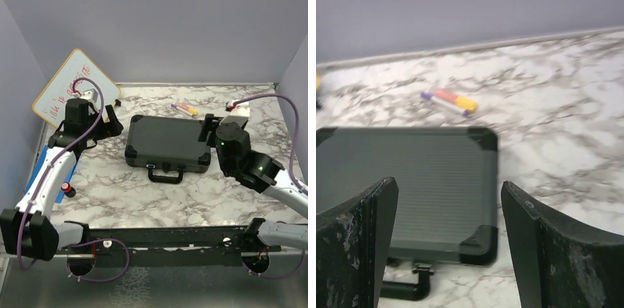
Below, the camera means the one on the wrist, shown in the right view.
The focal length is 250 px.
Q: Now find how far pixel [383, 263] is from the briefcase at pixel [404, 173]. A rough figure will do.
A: Approximately 27 cm.
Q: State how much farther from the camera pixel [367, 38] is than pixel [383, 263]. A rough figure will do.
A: Approximately 48 cm.
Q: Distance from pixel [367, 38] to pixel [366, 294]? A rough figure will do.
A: Approximately 64 cm.
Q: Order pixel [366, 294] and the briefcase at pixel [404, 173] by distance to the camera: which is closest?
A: Pixel [366, 294].
